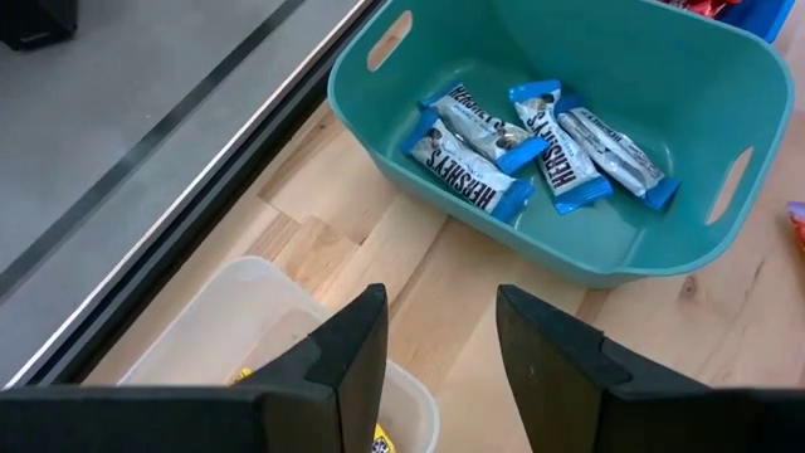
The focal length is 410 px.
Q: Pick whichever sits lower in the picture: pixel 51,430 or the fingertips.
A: pixel 51,430
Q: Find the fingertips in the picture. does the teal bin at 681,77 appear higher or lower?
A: higher
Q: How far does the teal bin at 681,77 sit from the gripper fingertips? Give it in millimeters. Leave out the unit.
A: 216
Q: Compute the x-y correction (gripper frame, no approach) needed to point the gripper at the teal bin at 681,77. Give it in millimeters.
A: 145 right, then 59 up
